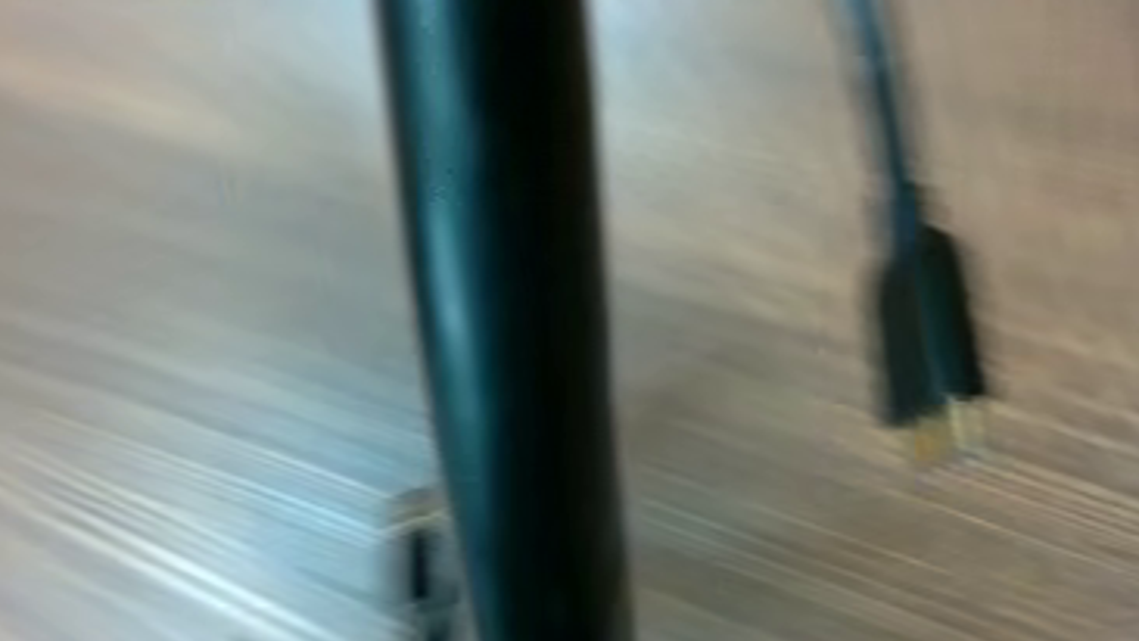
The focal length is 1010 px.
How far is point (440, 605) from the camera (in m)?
0.30
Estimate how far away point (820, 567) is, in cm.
24.9
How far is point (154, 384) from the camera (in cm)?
32.6
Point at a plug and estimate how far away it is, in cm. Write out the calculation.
Position in the image: (932, 381)
Opposite edges: (926, 225), (937, 458)
Size in the image = √((937 - 926)² + (458 - 225)²) = 233 px
Physical size ≈ 5.3 cm
Distance from the camera = focal length · physical size / size in the image = 1010 · 5.3 / 233 = 23.0 cm
